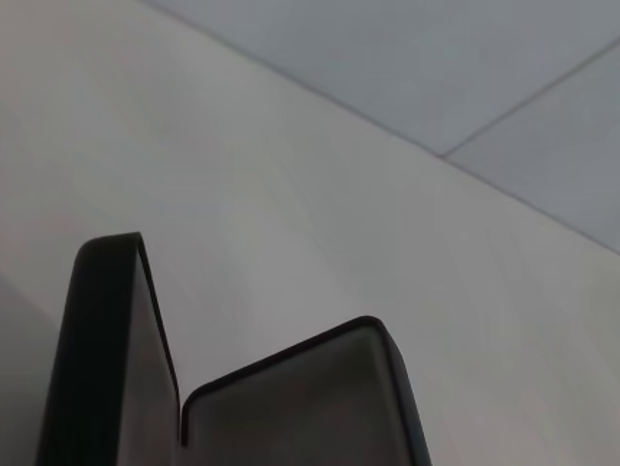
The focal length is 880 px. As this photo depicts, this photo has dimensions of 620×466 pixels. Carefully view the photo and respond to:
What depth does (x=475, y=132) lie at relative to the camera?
1.805 ft

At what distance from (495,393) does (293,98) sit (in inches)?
7.31

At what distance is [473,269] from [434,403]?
135 millimetres

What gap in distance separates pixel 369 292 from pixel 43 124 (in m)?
0.18

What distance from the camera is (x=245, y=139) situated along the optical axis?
1.320 feet

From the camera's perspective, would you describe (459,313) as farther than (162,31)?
Yes

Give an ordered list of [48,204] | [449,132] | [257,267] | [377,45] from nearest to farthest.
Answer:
[48,204] < [257,267] < [377,45] < [449,132]

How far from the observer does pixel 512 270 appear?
0.58 meters

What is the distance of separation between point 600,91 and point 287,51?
0.22 m

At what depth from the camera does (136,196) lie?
1.055 ft

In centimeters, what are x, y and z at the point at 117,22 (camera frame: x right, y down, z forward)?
(-8.2, -9.0, 36.8)

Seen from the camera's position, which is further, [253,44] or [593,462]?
[593,462]

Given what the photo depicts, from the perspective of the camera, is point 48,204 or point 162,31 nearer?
point 48,204

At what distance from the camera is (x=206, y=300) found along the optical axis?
0.32 meters

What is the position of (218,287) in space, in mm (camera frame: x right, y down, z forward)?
(-35, 21, 331)

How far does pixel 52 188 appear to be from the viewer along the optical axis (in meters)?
0.29

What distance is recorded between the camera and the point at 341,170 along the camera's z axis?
46.0 cm

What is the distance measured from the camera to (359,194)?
465 mm

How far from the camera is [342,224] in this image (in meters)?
0.43

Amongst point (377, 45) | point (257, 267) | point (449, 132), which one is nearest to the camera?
point (257, 267)

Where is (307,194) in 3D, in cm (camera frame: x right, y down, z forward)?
(-0.1, -1.9, 42.1)

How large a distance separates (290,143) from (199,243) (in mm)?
113

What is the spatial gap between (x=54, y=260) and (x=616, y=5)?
1.128 feet
